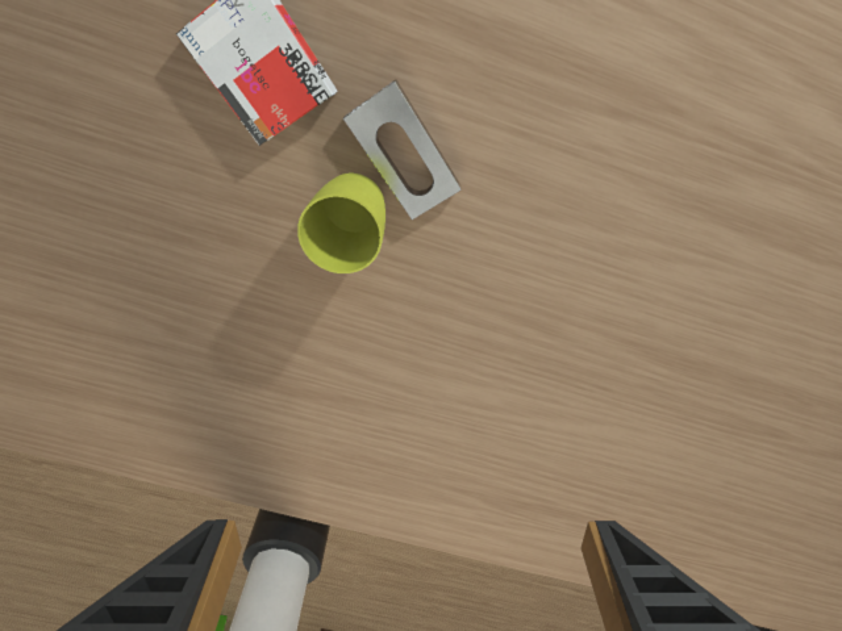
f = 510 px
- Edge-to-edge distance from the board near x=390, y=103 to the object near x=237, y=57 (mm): 15 millimetres
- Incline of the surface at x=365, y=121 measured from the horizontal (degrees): 0 deg
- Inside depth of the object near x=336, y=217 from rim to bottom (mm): 59 millimetres
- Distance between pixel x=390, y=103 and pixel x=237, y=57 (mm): 97 millimetres
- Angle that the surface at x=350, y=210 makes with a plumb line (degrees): 90 deg
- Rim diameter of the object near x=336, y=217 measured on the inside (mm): 51 millimetres
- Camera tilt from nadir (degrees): 31 deg
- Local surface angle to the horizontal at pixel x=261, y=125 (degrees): 0 deg
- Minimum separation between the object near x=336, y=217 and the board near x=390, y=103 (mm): 8 millimetres
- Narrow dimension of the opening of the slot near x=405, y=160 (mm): 21 millimetres
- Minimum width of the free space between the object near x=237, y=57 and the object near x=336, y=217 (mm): 44 millimetres
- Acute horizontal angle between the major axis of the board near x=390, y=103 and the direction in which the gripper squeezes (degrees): 56 deg
